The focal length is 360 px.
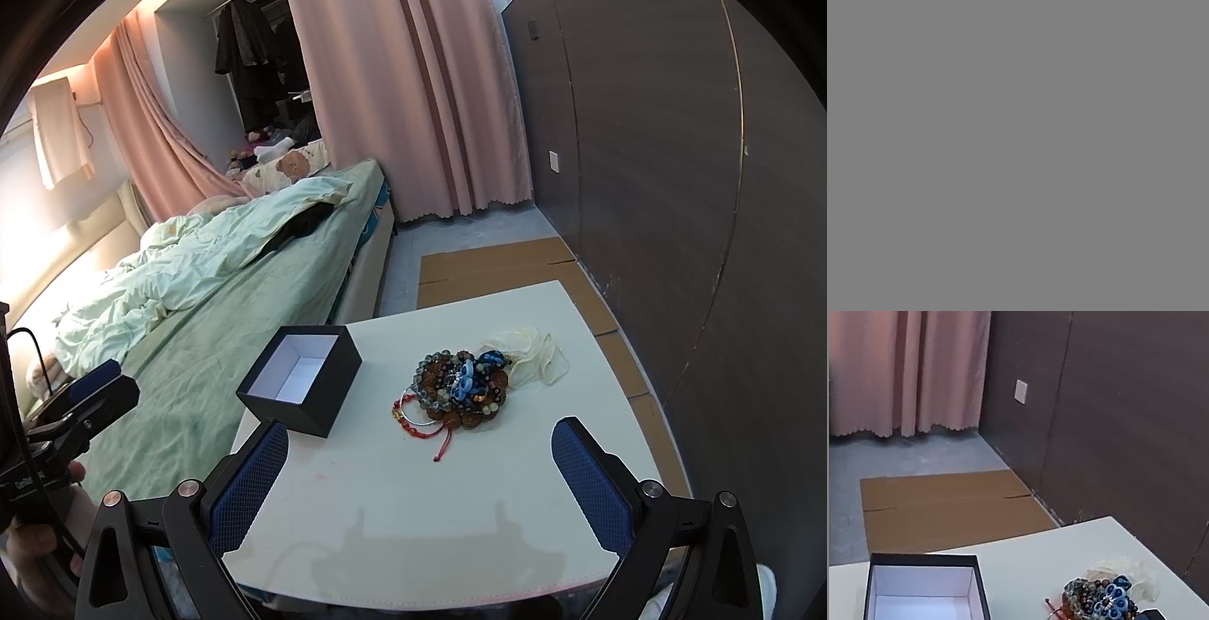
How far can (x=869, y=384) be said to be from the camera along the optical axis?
1517mm

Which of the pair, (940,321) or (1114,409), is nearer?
(1114,409)

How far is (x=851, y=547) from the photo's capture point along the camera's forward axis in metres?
0.990

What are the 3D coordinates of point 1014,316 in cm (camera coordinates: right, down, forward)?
(-0.6, -66.4, 151.7)

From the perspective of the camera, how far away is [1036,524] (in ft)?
4.173

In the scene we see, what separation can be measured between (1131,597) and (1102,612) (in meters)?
0.076

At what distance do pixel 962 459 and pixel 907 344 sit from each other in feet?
1.921

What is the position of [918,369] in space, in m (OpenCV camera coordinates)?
(-0.456, -0.455, 1.597)

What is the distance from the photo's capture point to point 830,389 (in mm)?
1444

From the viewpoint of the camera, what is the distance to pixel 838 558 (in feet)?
3.070

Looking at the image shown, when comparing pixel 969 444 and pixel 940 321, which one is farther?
pixel 969 444

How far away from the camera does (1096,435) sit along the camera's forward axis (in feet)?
3.614

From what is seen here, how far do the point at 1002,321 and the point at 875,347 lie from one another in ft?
1.963

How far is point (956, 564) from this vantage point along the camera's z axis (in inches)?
13.02

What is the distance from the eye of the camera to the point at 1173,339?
80.7 centimetres

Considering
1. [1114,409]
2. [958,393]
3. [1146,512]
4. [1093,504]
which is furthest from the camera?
[958,393]

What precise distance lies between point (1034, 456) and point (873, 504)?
0.650 meters

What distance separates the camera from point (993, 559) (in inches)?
16.48

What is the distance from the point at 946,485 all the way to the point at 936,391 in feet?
1.741

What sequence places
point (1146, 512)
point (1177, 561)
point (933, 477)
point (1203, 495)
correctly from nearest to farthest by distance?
point (1203, 495) → point (1177, 561) → point (1146, 512) → point (933, 477)

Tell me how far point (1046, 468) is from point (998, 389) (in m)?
0.544

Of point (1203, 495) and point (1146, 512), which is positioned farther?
point (1146, 512)

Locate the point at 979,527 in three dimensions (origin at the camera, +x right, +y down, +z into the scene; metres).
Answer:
(-0.131, 0.208, 1.200)
